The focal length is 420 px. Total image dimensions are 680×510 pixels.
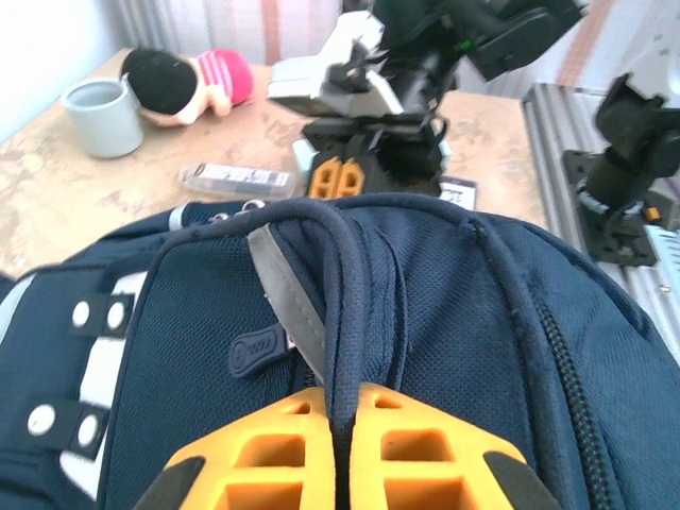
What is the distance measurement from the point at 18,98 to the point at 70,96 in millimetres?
213

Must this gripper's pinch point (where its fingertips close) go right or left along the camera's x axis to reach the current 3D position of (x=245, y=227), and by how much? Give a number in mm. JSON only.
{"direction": "left", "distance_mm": 29}

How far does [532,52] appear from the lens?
0.296 metres

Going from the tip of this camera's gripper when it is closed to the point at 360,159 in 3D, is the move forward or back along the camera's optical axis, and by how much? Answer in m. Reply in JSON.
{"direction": "forward", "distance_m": 0.180}

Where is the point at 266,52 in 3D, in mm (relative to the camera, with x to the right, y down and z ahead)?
(-133, -382, 782)

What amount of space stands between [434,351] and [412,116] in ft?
0.659

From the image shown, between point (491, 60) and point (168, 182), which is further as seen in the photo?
point (168, 182)

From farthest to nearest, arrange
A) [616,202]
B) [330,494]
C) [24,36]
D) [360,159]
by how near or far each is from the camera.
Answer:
[24,36]
[616,202]
[360,159]
[330,494]

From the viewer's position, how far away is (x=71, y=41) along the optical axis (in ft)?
2.333

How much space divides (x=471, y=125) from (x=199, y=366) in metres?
0.596

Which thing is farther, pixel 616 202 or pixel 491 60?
pixel 616 202

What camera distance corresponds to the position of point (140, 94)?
52.1cm

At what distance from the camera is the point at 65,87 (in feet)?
2.344

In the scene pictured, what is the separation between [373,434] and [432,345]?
43 millimetres

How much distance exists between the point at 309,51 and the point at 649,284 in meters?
0.645

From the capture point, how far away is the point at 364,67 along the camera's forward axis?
24.0cm

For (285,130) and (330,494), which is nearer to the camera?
(330,494)

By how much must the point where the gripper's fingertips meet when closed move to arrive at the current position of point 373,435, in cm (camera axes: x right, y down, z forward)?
(0.4, -0.5, -2.4)

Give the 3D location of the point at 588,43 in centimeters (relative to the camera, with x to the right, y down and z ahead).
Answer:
(40.4, -34.0, 66.1)

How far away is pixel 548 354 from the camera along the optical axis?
0.102m

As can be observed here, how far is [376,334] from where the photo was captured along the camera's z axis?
4.04 inches

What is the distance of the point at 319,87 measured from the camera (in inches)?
9.17

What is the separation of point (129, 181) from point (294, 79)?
0.356 metres

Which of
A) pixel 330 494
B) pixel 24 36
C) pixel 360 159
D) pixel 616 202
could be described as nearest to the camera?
pixel 330 494

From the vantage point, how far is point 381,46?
0.943 feet

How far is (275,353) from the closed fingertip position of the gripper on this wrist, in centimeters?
3.2

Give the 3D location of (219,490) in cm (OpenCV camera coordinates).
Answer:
(-1.6, 3.2, 5.6)
